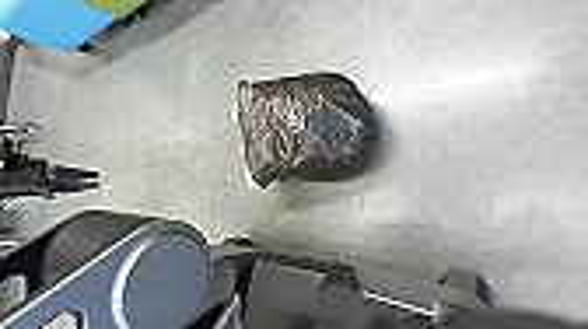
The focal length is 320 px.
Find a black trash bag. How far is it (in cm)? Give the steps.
Pixel: (320, 131)
Endpoints: (243, 137), (371, 119)
Span in the image = √((371 - 243)² + (137 - 119)²) = 129 px
Real span ≈ 29.7 cm
Distance = focal length · real span / span in the image = 320 · 29.7 / 129 = 73.7 cm
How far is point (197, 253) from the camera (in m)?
0.34
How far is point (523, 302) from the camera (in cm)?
57.8
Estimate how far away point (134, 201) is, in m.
1.39
